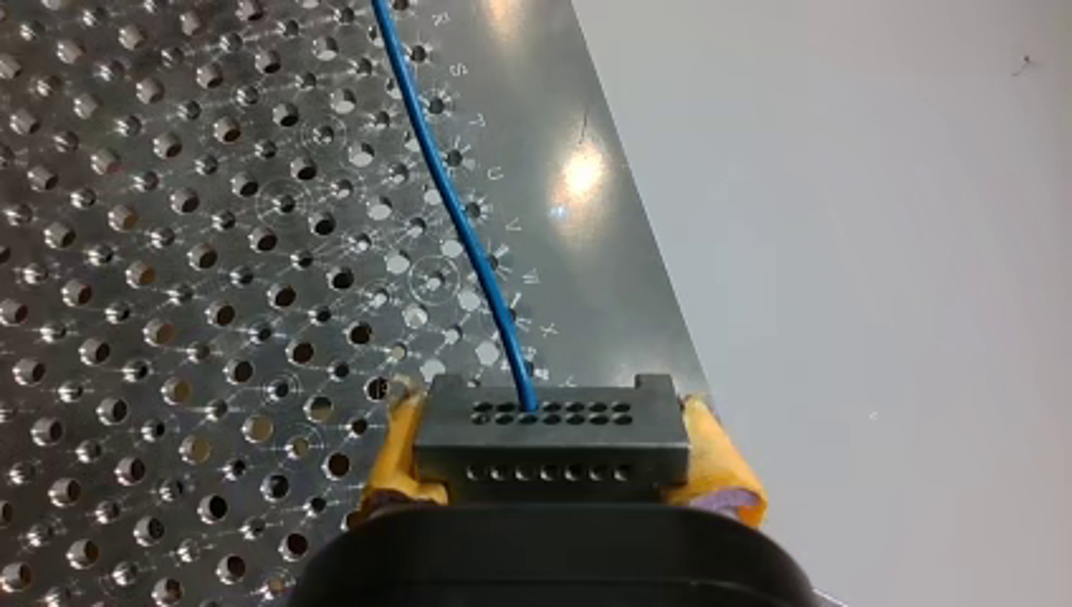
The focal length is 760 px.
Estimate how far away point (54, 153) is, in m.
0.25
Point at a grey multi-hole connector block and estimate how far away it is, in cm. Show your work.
Pixel: (597, 448)
Edge pixels: (418, 438), (686, 438)
Apparent size = 686 − 418 = 268 px
Real size ≈ 4.1 cm
Depth = focal length × real size ÷ apparent size = 760 × 4.1 ÷ 268 = 11.6 cm
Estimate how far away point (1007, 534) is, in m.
0.30
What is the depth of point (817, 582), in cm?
28.9
